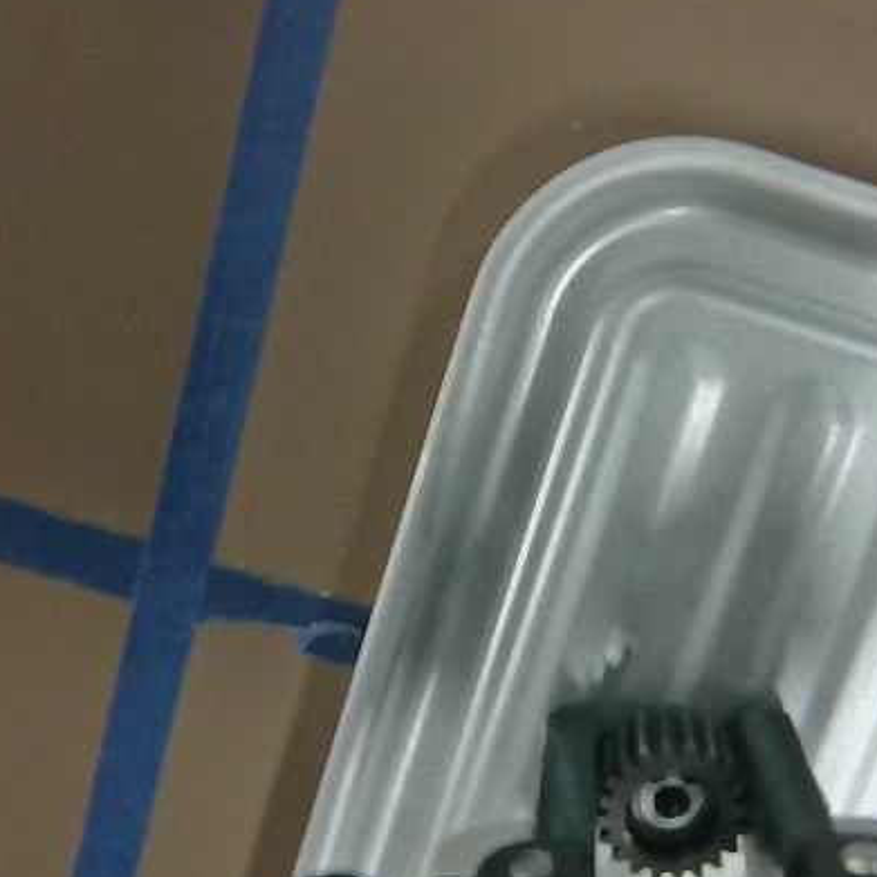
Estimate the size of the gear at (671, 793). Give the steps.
Actual size ≈ 2.3 cm
Edges: (671, 707), (671, 875)
Size in the image = 875 - 707 = 168 px
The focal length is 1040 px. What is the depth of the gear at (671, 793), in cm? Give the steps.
Distance from the camera = focal length · actual size / size in the image = 1040 · 2.3 / 168 = 14.2 cm
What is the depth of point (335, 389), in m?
0.15
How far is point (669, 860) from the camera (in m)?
0.14
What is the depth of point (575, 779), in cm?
13.6
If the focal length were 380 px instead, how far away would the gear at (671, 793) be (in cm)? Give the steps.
Distance from the camera = focal length · actual size / size in the image = 380 · 2.3 / 168 = 5.2 cm
